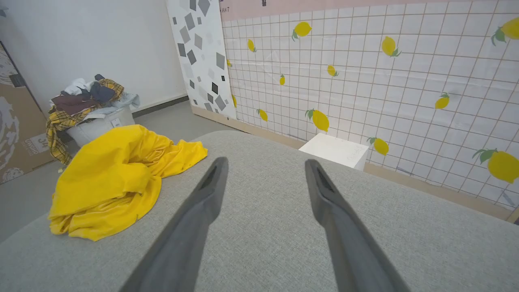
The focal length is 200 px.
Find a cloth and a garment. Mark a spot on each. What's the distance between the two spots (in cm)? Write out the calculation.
Cloth: at (105, 196), depth ≈ 27.3 cm
Garment: at (73, 104), depth ≈ 100.5 cm
Offset across the image ≈ 81.1 cm
Depth offset = 100.5 − 27.3 = 73.2 cm
Straight-line distance = √(offset across the image² + depth offset²) = √(81.1² + 73.2²) = 109.2 cm
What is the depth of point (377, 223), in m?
0.243
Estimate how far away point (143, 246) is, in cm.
24.3
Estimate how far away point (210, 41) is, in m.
1.137
